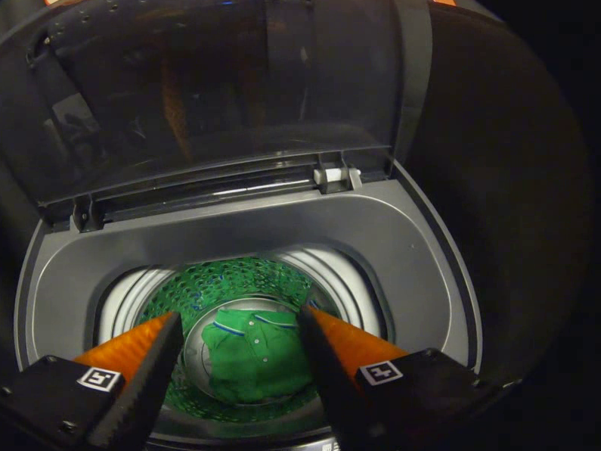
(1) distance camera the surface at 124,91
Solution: 0.144 m
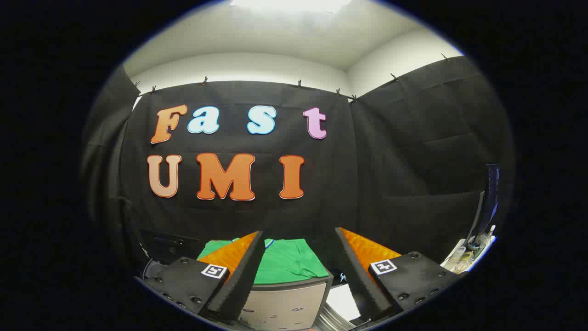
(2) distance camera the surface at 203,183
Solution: 0.741 m
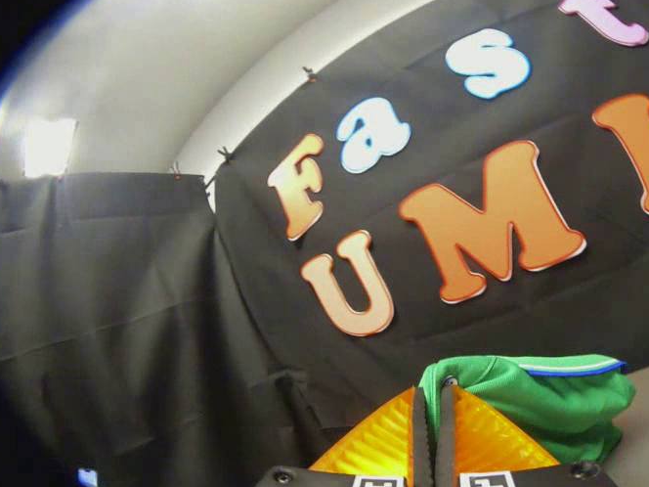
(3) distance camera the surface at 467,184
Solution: 0.497 m
